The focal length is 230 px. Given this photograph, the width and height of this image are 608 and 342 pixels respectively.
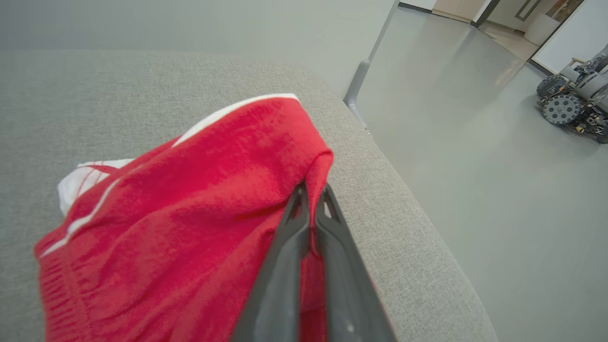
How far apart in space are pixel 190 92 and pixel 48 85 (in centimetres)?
12.3

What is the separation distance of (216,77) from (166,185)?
0.627 ft

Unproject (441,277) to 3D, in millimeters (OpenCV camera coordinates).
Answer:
(117, 90, 195)

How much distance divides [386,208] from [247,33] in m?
0.571

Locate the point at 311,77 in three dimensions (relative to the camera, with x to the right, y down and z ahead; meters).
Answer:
(0.012, -0.141, 0.357)

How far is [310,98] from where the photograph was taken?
0.317m

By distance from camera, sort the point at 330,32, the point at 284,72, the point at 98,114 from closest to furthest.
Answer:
the point at 98,114 → the point at 284,72 → the point at 330,32

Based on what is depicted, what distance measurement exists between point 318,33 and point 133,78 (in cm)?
55.3

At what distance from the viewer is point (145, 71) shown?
0.836 ft

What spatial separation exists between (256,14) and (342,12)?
0.787ft

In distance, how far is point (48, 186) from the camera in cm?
15.1

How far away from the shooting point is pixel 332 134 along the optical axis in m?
0.279

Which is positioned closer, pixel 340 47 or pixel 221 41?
pixel 221 41

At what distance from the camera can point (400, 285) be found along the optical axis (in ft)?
0.592

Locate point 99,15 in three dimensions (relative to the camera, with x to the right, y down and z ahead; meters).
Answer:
(-0.413, -0.314, 0.450)

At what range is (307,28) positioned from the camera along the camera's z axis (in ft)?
2.087

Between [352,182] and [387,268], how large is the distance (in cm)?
8.5

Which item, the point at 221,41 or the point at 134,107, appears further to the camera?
the point at 221,41

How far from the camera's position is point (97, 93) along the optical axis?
0.703ft

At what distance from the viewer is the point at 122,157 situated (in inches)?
7.11

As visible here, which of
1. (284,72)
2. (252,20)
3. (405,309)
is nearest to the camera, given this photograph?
(405,309)

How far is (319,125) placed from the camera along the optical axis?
0.283 metres

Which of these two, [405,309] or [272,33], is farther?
[272,33]
